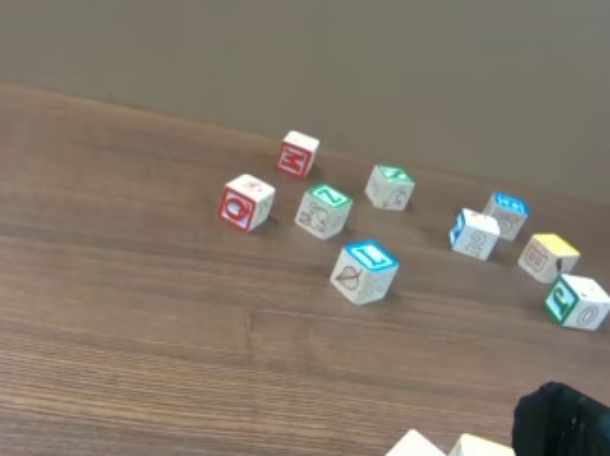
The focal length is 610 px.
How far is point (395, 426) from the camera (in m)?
0.333
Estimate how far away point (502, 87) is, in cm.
62.9
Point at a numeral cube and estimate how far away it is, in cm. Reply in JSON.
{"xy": [246, 199], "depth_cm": 45.8}
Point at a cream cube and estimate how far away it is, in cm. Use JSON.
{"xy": [550, 256], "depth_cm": 50.5}
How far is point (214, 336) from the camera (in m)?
0.359
